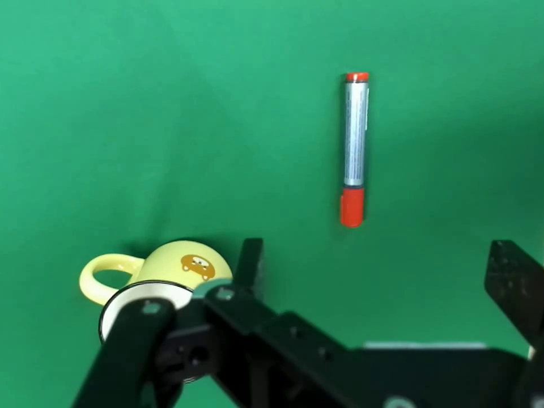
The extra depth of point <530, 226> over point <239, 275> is 23.2 centimeters.
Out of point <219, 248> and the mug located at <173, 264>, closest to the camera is the mug located at <173, 264>.
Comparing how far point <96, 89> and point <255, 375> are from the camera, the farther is point <96, 89>.
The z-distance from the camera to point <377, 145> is 34.6 centimeters.
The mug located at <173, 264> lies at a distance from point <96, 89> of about 15.6 centimeters.
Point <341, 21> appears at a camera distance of 31.6 centimeters.
